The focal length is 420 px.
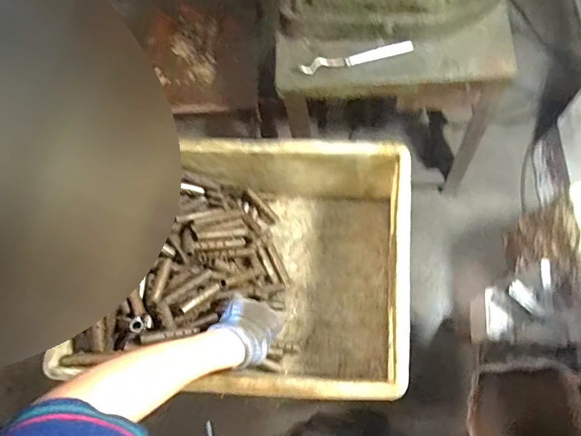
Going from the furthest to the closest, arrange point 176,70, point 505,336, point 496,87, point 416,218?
point 416,218 > point 176,70 > point 496,87 > point 505,336

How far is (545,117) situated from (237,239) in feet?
4.087

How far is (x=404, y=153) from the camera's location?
58.7cm

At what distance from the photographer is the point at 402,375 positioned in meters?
0.487

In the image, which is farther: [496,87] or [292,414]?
[292,414]

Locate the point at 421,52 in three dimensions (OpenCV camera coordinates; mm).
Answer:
(275, -344, 870)

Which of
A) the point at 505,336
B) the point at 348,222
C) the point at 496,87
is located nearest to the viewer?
the point at 505,336

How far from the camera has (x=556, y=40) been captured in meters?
1.546

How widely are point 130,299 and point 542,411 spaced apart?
1.056 metres

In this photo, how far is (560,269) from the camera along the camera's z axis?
0.731 metres

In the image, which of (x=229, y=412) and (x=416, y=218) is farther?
(x=416, y=218)

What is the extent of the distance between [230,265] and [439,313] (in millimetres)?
844

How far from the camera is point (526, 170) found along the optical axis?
1.369 metres

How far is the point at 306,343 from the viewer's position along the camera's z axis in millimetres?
678

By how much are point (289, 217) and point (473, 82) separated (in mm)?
487

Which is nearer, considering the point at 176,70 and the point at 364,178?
the point at 364,178

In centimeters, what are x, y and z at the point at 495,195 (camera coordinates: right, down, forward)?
(71.0, -7.9, 139.3)

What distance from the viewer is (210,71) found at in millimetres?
1228

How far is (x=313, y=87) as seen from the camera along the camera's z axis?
91.0 cm

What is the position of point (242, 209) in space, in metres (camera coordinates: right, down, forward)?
(-0.082, -0.014, 0.758)

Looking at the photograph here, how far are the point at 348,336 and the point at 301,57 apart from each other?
1.963 feet

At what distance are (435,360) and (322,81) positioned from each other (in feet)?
2.917

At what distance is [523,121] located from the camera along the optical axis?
1417 millimetres
